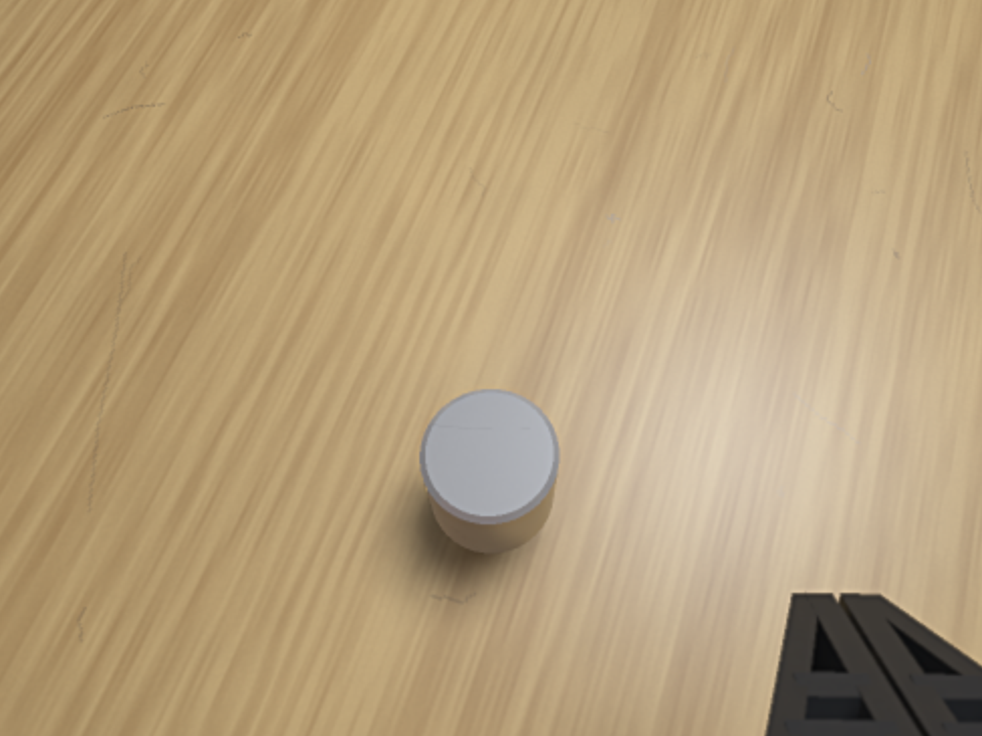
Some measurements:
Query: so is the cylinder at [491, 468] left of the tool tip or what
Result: Yes
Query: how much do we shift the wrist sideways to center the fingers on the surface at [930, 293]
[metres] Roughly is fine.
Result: right by 0.05
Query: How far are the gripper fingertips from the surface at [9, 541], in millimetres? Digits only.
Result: 146
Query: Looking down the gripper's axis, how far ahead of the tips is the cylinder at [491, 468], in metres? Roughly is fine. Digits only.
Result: 0.05
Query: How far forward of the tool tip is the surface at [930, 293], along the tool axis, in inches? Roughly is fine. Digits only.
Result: 4
